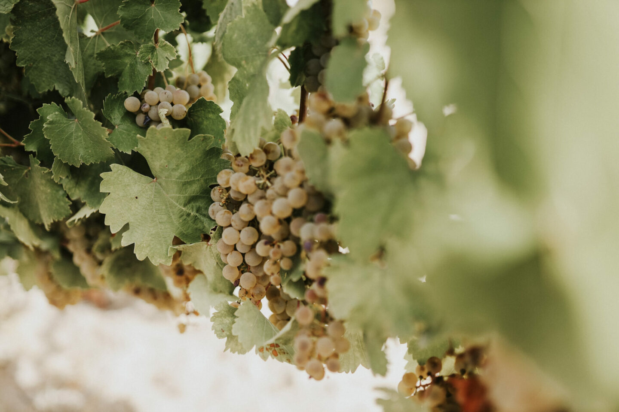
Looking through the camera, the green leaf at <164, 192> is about 0.387 m away.
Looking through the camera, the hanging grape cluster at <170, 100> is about 0.407 m away.
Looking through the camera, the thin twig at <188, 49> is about 0.483 m away.
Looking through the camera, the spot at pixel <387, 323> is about 0.274 m away.
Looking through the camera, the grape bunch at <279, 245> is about 0.315 m away.
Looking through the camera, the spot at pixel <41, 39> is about 0.423 m away.
